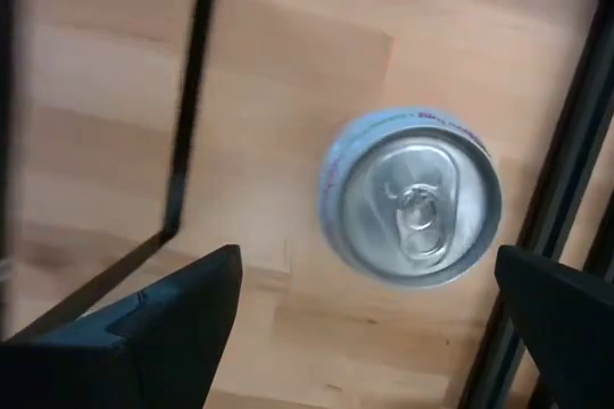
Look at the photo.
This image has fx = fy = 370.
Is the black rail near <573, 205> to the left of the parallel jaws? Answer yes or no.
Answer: no
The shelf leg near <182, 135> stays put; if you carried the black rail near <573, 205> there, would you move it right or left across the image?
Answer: left
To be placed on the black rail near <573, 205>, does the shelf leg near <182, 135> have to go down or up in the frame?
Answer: down
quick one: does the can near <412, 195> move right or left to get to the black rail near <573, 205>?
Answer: right
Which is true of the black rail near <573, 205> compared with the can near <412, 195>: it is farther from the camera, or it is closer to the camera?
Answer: farther
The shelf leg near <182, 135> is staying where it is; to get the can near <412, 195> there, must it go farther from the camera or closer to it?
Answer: farther
